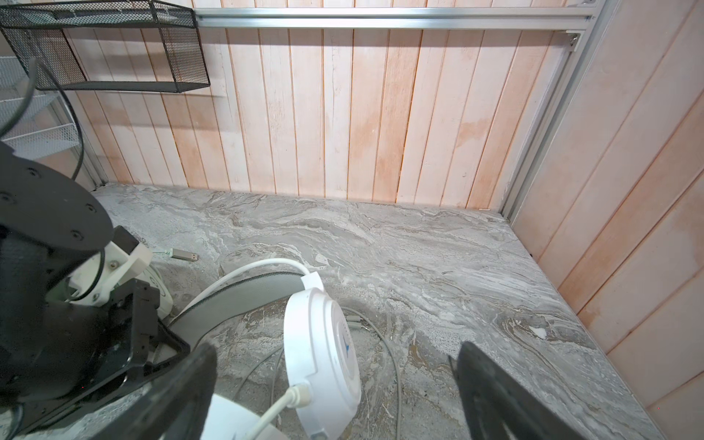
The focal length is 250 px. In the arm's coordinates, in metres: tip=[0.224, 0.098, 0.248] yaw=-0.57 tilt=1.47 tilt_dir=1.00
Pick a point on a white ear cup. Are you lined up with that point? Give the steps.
White ear cup: pixel (323, 365)
Spot straight below the gripper: below the image
Error right in the image ≈ -0.008 m
Error up in the image ≈ 0.039 m
Image right, in the arm's axes = (cos(yaw), sin(yaw)) = (cos(-0.57), sin(-0.57)) = (0.842, -0.540)
Image up, in the arm's axes = (-sin(yaw), cos(yaw)) = (0.540, 0.842)
Move = error right × image right + error up × image up = -0.008 × (0.842, -0.540) + 0.039 × (0.540, 0.842) = (0.014, 0.037) m
Target = tip + move = (0.224, 0.098) + (0.014, 0.037) = (0.238, 0.135) m
Distance to move = √(0.014² + 0.037²) = 0.040 m
Lined up (within 0.02 m)? 0.040 ≥ 0.02, so no
